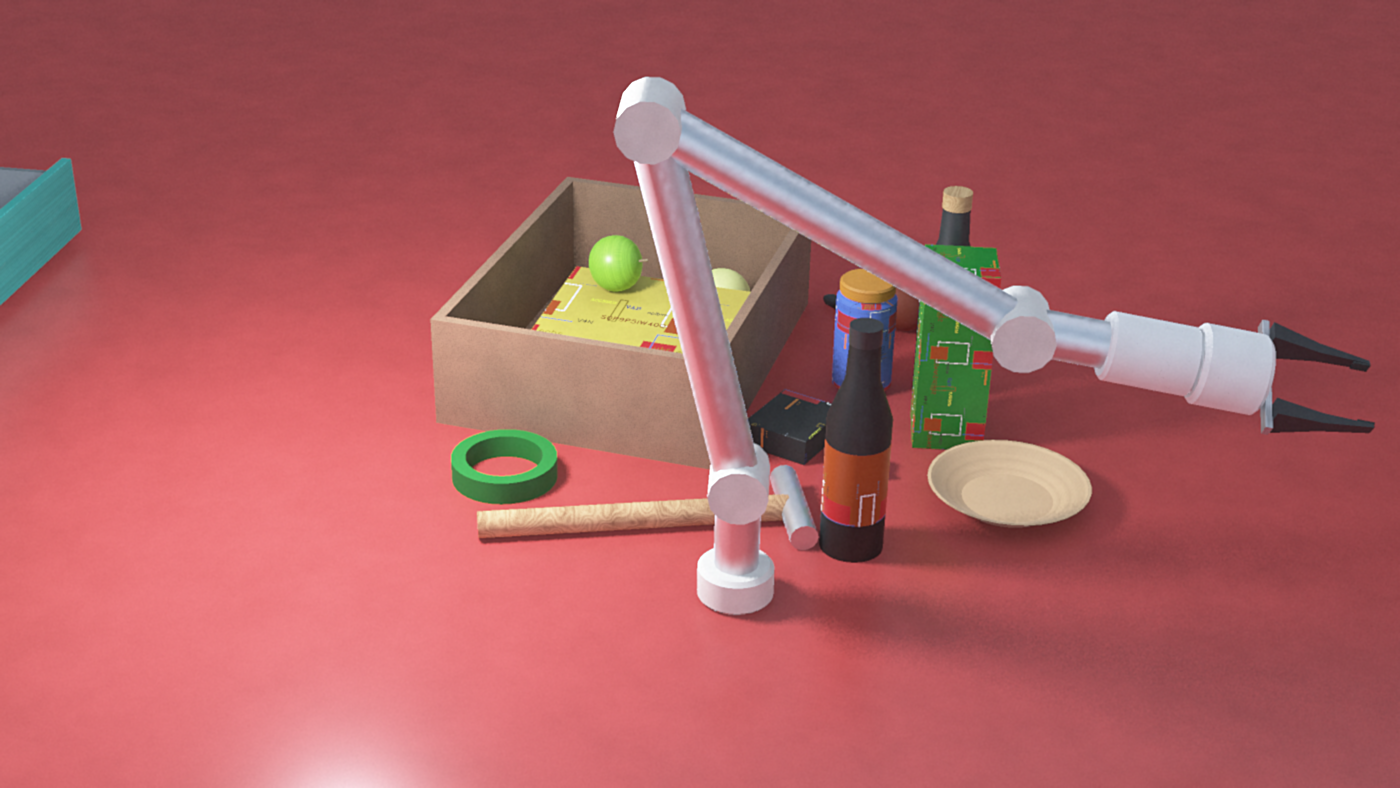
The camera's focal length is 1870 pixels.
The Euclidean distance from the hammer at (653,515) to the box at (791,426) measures 0.21m.
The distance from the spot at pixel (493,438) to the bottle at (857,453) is 0.40m.
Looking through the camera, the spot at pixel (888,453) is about 1.69m away.
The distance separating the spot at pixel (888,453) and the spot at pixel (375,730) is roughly 0.52m.
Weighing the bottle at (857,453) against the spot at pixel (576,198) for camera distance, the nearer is the bottle at (857,453).
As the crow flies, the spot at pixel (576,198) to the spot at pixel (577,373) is 0.41m.
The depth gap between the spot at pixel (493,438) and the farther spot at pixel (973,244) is 0.50m.
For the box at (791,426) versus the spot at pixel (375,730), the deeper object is the box at (791,426).
